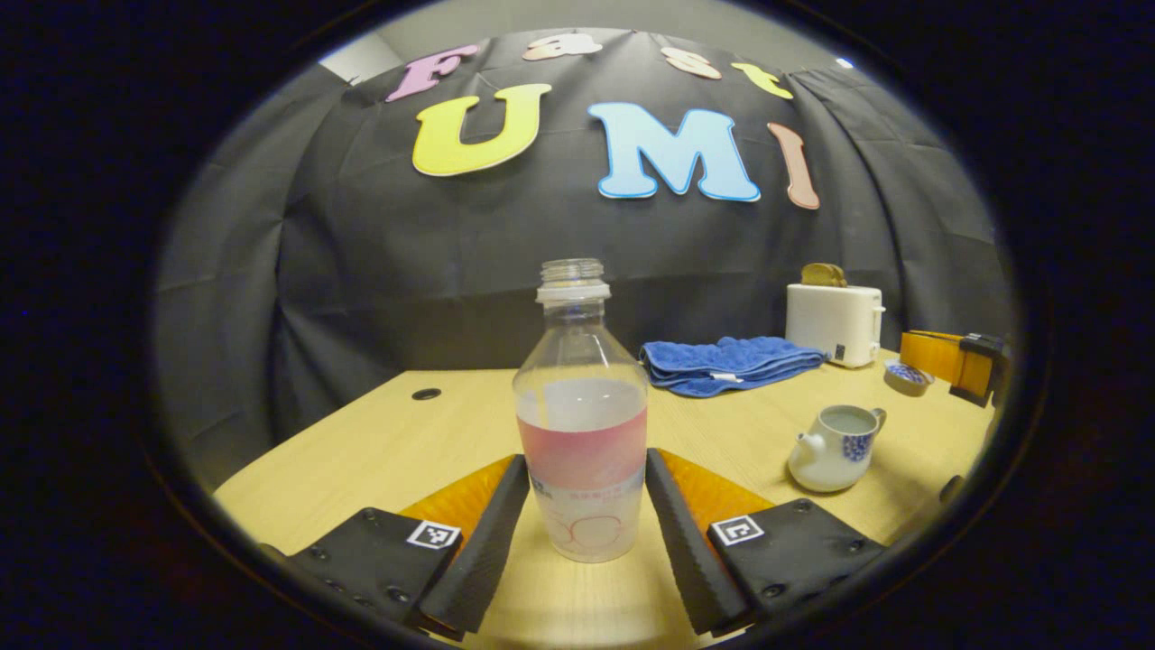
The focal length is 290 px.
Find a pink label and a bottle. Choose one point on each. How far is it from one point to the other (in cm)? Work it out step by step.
Pink label: pixel (579, 459), depth ≈ 10.2 cm
Bottle: pixel (579, 380), depth ≈ 10.3 cm
Offset in the image plane ≈ 3.7 cm
Depth offset = 10.3 - 10.2 = 0.1 cm
Distance = sqrt(offset in the image plane^2 + depth offset^2) = sqrt(3.7^2 + 0.1^2) = 3.7 cm
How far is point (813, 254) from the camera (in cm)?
52.4
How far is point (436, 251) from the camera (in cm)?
53.8
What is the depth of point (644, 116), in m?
0.47
